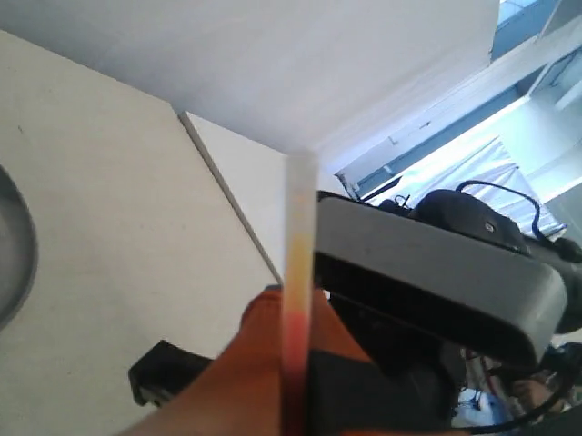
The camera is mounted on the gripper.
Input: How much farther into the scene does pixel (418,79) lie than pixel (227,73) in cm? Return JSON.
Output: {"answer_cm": 60.6}
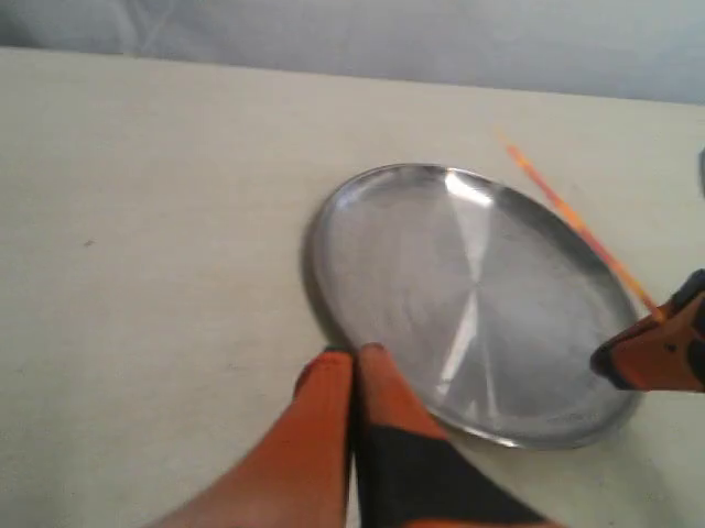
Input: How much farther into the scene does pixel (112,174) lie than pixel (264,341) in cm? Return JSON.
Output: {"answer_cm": 5.7}
